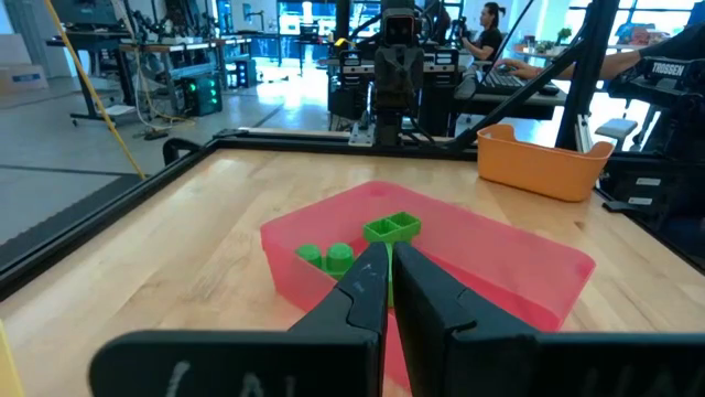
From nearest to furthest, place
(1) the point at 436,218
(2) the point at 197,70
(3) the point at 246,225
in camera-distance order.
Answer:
(1) the point at 436,218
(3) the point at 246,225
(2) the point at 197,70

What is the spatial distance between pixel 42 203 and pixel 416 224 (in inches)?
117.41

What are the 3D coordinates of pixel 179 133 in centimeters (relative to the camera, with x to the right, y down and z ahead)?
(-191.3, -73.6, 385.3)

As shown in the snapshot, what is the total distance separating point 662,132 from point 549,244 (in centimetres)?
66.7

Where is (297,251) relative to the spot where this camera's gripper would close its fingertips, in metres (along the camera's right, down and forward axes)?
(-0.066, 0.030, 0.241)

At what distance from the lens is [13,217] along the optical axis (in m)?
2.23

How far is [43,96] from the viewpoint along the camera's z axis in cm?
478.8

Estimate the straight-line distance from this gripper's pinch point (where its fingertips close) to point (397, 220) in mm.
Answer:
312

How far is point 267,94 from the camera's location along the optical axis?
17.466 feet

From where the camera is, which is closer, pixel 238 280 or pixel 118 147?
pixel 238 280

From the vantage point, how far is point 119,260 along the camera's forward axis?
393mm

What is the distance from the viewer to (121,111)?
4.22m

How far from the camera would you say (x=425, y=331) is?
0.233 feet

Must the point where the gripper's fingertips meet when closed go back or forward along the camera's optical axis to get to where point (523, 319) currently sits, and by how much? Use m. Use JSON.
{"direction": "forward", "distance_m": 0.219}

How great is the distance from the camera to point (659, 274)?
0.40m

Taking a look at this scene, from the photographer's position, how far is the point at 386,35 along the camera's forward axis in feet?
1.82

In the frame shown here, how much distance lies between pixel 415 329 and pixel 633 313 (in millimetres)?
369

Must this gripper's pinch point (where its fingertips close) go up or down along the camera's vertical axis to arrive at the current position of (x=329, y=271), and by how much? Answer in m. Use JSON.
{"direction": "down", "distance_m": 0.050}

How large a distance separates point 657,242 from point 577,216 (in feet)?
0.31

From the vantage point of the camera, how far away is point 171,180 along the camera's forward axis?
23.50 inches

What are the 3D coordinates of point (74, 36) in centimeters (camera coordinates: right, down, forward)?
(-302.8, -177.6, 380.3)

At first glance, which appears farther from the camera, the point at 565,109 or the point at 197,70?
the point at 197,70

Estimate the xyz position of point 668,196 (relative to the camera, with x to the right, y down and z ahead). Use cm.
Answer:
(64.2, -1.0, 72.5)

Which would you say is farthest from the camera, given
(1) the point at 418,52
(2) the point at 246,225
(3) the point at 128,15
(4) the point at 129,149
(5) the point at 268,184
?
(3) the point at 128,15

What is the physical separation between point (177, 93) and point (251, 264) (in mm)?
5106

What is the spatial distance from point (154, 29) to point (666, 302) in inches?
210.37

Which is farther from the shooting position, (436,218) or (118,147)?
(118,147)
